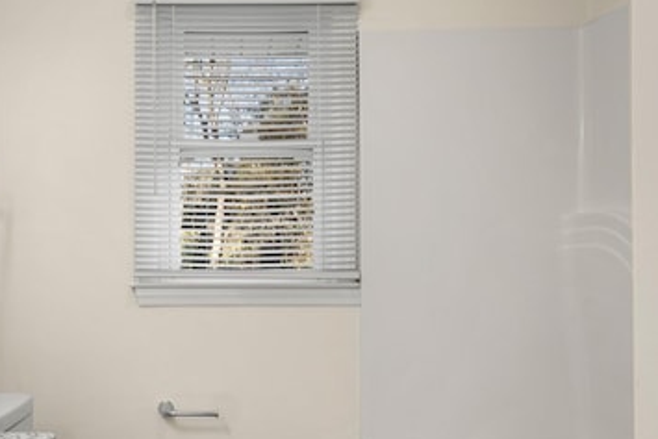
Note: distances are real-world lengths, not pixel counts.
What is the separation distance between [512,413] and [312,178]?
3.48 ft

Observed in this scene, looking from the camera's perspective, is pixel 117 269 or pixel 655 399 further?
pixel 117 269

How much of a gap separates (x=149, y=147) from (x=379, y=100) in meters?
0.81

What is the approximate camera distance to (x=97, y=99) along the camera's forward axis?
2133 mm

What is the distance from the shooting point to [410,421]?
218cm

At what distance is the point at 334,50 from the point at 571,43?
0.82m

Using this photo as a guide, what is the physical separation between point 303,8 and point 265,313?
3.48ft

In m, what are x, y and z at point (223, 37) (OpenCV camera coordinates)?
(-0.37, -0.63, 2.21)

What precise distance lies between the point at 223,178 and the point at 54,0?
85 cm

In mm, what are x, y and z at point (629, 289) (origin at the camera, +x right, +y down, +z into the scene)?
(891, 219, 2035)

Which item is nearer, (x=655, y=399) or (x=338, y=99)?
(x=655, y=399)

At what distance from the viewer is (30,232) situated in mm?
2066

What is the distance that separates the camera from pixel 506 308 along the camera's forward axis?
2.25 m

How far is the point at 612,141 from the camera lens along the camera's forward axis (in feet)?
7.19

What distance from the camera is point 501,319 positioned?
2248 millimetres

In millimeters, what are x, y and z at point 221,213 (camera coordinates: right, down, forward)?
(-376, -18, 2158)

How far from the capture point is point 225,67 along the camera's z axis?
87.0 inches

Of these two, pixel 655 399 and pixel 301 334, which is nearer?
pixel 655 399

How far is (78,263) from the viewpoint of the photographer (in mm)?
2079

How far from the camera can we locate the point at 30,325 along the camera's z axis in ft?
6.70

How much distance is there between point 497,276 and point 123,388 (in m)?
1.34
